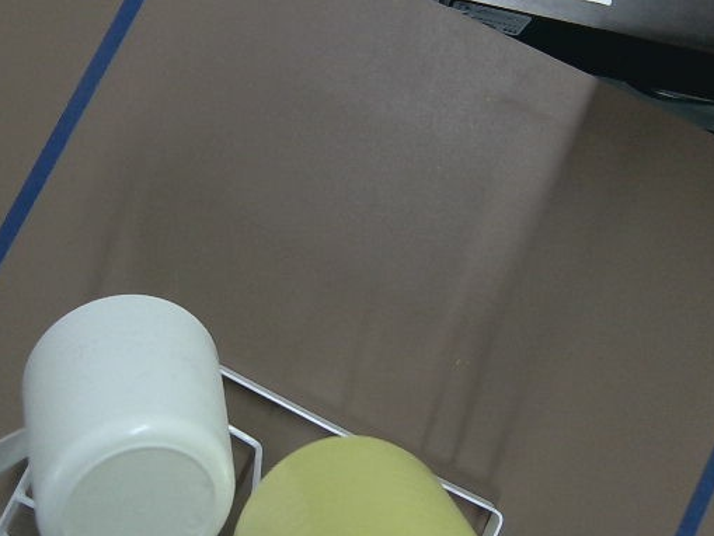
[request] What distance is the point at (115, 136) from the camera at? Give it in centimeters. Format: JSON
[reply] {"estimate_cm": 34.8}
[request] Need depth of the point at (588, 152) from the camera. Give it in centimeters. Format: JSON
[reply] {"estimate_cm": 36.7}
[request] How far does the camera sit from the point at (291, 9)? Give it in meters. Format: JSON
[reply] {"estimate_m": 0.358}
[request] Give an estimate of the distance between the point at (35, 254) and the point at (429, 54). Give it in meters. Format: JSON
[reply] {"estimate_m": 0.243}
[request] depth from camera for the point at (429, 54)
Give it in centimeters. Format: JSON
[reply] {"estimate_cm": 36.3}
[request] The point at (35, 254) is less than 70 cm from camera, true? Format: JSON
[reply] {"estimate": true}
